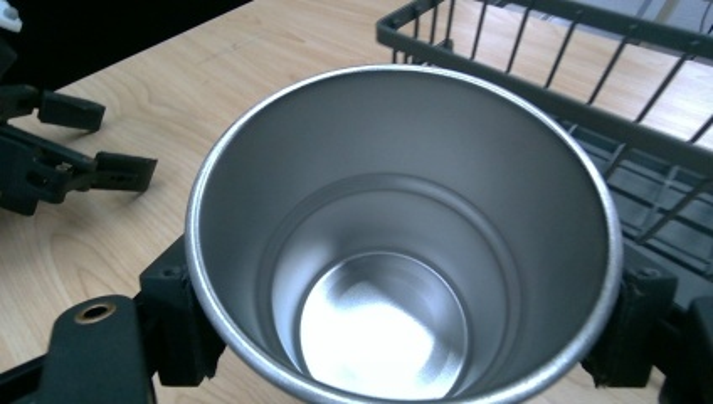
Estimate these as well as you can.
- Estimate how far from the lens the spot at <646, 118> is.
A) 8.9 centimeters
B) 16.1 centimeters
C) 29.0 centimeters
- C
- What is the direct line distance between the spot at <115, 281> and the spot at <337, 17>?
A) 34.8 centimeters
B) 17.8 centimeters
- A
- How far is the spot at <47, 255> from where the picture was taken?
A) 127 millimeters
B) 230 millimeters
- B
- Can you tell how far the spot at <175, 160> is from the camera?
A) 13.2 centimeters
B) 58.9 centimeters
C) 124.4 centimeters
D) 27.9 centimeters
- D
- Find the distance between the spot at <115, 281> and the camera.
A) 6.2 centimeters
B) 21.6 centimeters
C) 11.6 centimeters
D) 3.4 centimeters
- B
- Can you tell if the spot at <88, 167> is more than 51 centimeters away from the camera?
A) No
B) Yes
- A
